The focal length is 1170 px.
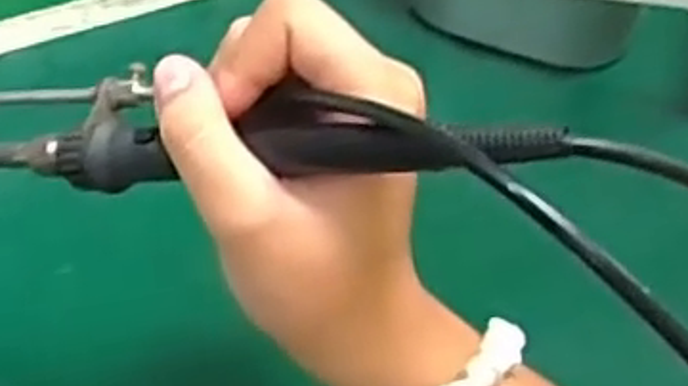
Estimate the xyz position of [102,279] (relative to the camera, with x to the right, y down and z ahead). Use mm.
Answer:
(-93, 33, 450)

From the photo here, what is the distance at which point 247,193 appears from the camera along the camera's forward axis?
0.297m

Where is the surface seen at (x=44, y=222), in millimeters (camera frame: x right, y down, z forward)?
(-124, 12, 481)

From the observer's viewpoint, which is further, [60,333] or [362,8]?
[362,8]

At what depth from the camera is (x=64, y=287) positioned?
0.449 m

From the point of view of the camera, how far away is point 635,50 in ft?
2.036

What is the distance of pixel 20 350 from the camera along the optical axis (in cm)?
42.6

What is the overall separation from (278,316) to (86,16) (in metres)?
0.347

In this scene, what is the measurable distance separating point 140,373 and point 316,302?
5.05 inches

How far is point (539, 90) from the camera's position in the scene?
26.05 inches

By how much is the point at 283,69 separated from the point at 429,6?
0.348m

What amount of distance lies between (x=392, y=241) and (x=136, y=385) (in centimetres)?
13.9

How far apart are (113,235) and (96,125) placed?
0.479ft

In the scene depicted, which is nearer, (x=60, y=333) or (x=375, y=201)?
(x=375, y=201)

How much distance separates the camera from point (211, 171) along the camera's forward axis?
0.968 ft

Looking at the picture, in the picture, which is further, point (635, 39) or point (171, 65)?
point (635, 39)

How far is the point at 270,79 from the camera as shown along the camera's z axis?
307 millimetres

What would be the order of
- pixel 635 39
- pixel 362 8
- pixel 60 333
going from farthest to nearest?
pixel 362 8
pixel 635 39
pixel 60 333

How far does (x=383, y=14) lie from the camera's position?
2.292 ft

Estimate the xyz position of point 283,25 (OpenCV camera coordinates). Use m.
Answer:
(-0.016, -0.043, 0.300)

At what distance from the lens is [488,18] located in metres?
0.620

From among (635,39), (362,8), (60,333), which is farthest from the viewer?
(362,8)
